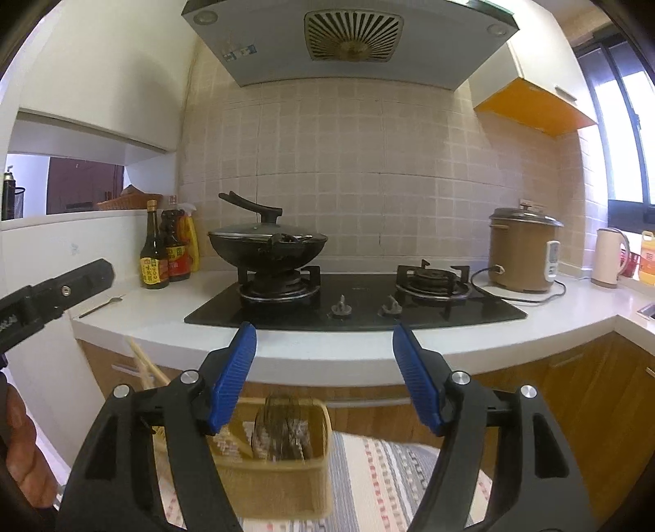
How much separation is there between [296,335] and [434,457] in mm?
291

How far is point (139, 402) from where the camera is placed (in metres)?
0.06

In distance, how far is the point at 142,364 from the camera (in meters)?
0.19

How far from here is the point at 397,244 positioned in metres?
0.90

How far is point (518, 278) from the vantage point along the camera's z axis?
590 millimetres

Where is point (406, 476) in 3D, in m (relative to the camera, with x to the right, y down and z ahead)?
(0.098, 0.256, 0.216)

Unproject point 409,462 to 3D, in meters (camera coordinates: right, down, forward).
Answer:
(0.106, 0.250, 0.236)

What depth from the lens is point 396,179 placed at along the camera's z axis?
852 millimetres

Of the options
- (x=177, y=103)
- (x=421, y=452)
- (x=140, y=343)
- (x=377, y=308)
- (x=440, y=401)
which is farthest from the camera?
(x=177, y=103)

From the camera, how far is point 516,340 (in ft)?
1.10

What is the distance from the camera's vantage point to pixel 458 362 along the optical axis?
1.097ft

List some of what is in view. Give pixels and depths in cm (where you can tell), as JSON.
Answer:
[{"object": "sticker", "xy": [240, 52]}, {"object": "yellow jug", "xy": [648, 262]}, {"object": "range hood", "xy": [352, 74], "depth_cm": 75.3}]

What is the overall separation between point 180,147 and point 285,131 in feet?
1.51

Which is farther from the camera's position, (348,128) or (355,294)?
(348,128)

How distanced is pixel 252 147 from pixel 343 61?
479 mm

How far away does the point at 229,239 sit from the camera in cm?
51.3

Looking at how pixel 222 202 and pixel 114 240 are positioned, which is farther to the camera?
pixel 222 202

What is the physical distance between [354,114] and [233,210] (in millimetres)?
579
